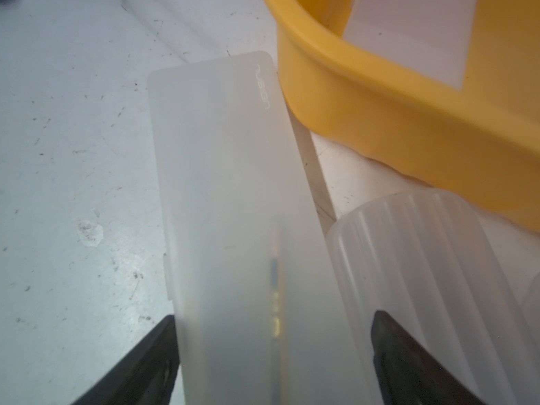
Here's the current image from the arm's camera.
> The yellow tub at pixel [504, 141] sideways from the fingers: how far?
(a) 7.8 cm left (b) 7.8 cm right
b
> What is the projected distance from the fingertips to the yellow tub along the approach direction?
1.6 cm.
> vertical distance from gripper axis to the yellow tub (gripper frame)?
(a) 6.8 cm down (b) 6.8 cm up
b
